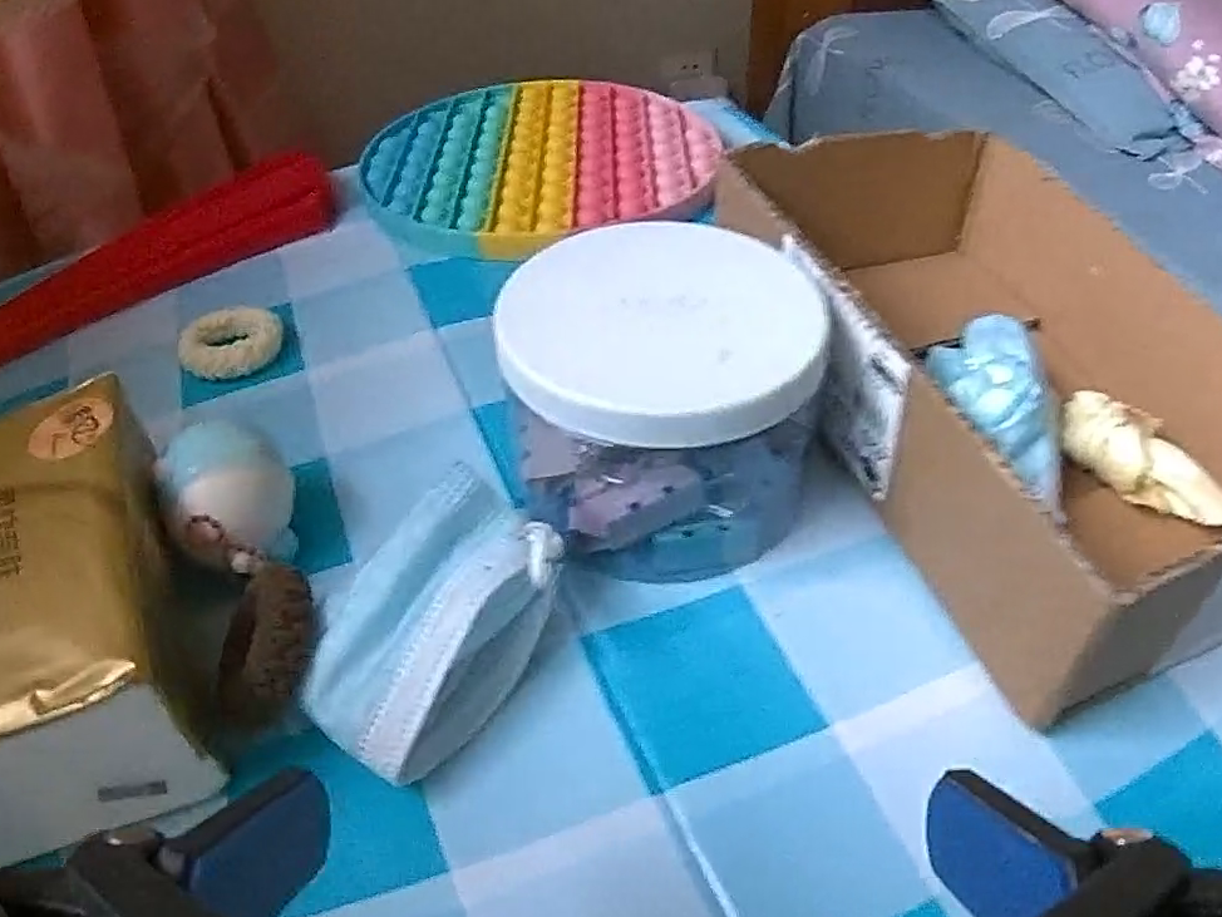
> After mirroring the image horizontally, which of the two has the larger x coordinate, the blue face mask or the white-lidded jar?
the blue face mask
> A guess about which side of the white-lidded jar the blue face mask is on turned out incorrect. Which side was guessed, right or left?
right
